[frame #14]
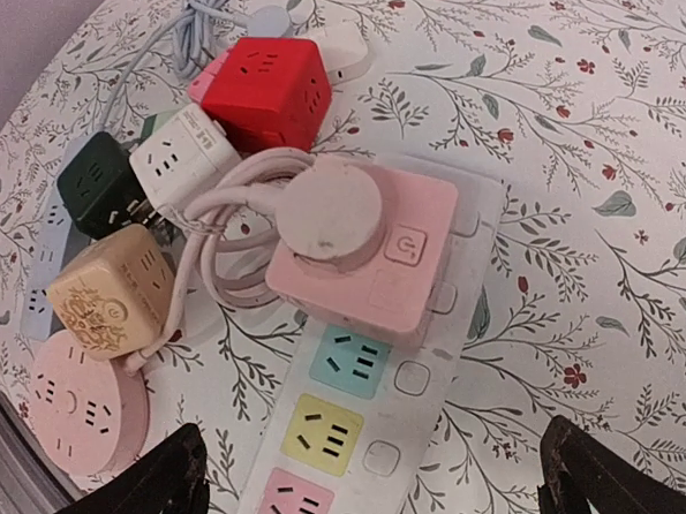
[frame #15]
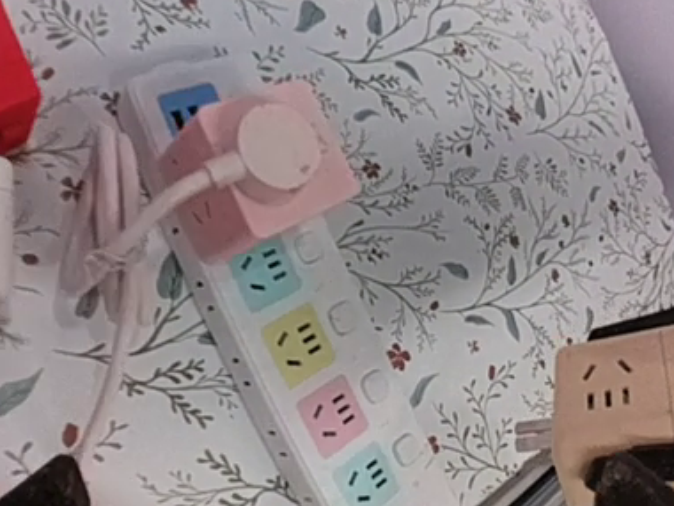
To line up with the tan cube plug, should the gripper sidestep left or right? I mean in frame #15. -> Right
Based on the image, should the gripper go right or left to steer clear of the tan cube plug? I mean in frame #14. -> Right
